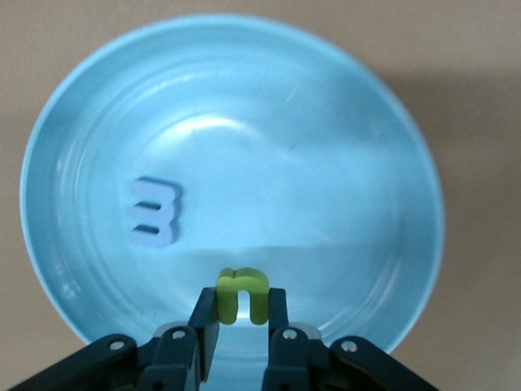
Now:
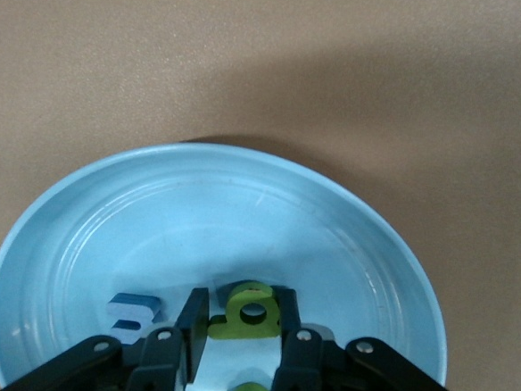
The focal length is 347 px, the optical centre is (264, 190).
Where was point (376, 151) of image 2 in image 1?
[400, 63]
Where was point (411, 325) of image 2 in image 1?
[411, 227]
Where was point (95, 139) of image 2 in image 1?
[141, 22]
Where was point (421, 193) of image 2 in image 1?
[435, 109]
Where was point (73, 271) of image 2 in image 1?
[104, 149]
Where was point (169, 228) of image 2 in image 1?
[200, 117]
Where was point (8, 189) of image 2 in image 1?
[51, 64]
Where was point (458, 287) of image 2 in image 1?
[455, 205]
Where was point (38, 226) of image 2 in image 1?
[82, 92]
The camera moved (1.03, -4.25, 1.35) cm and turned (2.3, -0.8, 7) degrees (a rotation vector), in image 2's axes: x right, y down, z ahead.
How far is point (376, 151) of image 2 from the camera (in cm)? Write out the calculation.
Same point in image 1: (400, 63)
Lens distortion: small
With the camera's turn undone = (400, 63) rotated by (-2.3, 0.8, -7) degrees = (388, 62)
Parallax in y = 62 − 151 = -89 px
Pixels from centre = 62 − 190 = -128 px
Depth = (focal length × move down − pixels from centre × move ahead) / parallax = (347 × (-4.25) − (-128) × 1.35) / (-89) = (-1474.75 − (-172.8)) / (-89) = -1301.95 / (-89) = 14.6 cm
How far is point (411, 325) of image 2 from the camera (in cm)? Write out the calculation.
Same point in image 1: (411, 227)
Lens distortion: small
With the camera's turn undone = (411, 227) rotated by (-2.3, 0.8, -7) degrees = (422, 223)
Parallax in y = 223 − 325 = -102 px
Pixels from centre = 223 − 190 = 33 px
Depth = (focal length × move down − pixels from centre × move ahead) / parallax = (347 × (-4.25) − 33 × 1.35) / (-102) = (-1474.75 − 44.55) / (-102) = -1519.3 / (-102) = 14.9 cm
